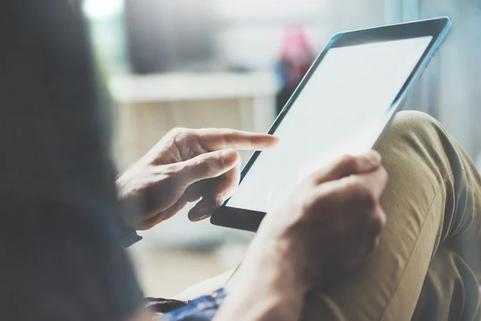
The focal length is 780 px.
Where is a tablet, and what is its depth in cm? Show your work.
Location: (334, 111)
Endpoints: (219, 225), (446, 17)
Apparent size = √((446 − 219)² + (225 − 17)²) = 308 px
Physical size ≈ 23.0 cm
Distance = focal length × physical size / apparent size = 780 × 23.0 / 308 = 58.2 cm
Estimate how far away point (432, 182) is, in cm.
50.3
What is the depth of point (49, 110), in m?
0.379
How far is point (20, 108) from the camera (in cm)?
37.5
